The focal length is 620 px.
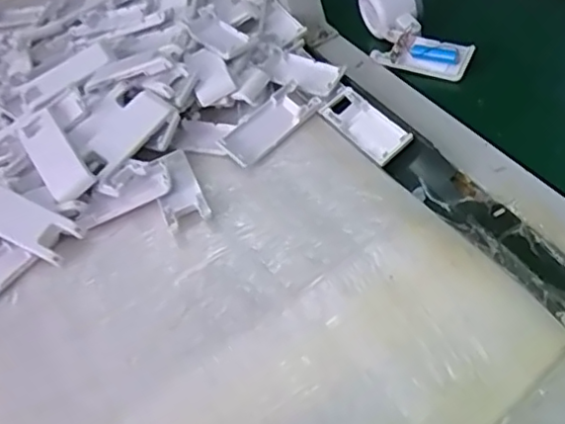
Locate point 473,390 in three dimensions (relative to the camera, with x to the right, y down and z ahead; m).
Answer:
(0.118, 0.110, 0.364)

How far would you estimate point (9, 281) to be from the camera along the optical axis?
563 millimetres

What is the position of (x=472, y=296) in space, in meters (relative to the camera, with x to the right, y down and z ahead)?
(0.130, 0.058, 0.407)

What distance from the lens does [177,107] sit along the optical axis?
0.629 m

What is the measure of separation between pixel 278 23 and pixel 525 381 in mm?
495

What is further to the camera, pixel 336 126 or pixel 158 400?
pixel 336 126

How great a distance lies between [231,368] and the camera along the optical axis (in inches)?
17.10

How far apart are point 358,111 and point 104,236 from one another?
0.253 m

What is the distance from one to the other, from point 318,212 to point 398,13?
0.273 m

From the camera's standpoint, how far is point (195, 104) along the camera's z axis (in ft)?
2.096

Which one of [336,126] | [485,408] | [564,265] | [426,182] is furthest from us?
[336,126]

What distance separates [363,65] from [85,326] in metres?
0.373

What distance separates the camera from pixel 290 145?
59.1cm

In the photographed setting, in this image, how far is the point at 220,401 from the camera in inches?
16.53

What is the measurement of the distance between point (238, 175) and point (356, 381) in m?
0.251

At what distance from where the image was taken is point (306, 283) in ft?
1.531

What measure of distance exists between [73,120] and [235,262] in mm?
225

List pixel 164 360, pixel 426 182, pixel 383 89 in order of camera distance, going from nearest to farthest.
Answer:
1. pixel 164 360
2. pixel 426 182
3. pixel 383 89

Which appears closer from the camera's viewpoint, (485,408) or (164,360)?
(485,408)

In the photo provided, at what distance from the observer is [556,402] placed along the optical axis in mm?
343

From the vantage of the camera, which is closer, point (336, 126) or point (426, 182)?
point (426, 182)

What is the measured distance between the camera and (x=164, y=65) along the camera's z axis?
0.626 meters

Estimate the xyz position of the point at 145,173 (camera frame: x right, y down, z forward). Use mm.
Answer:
(-120, -35, 600)
